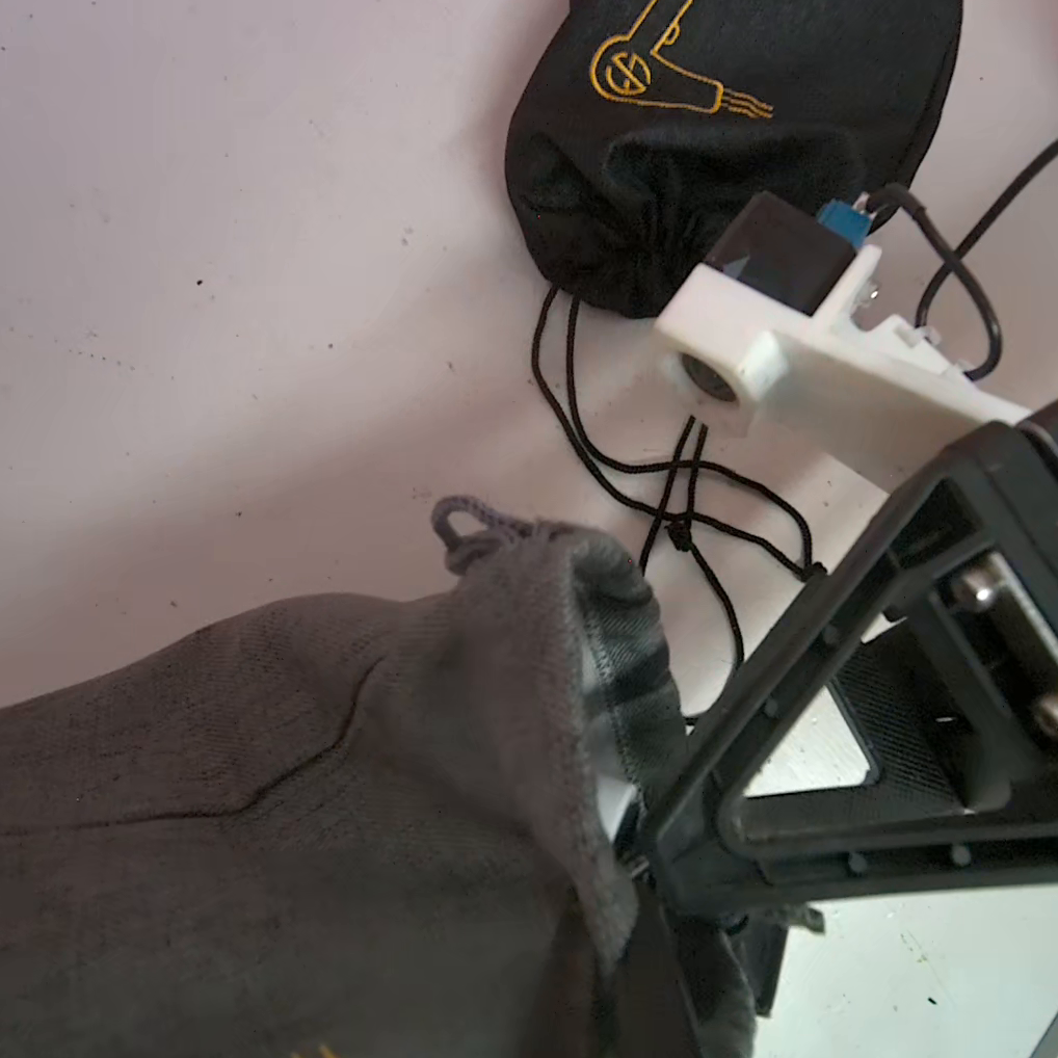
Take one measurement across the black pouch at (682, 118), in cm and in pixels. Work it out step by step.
True size ≈ 17.5 cm
Edge pixels: (512, 118), (937, 118)
Size in the image = 937 − 512 = 425 px
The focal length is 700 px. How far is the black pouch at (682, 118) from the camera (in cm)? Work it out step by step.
Distance = focal length × true size ÷ size in the image = 700 × 17.5 ÷ 425 = 28.8 cm
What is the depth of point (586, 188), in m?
0.268
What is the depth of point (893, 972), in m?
0.272
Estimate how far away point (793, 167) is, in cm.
27.2
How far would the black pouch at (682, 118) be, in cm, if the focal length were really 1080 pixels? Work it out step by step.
Distance = focal length × true size ÷ size in the image = 1080 × 17.5 ÷ 425 = 44.5 cm
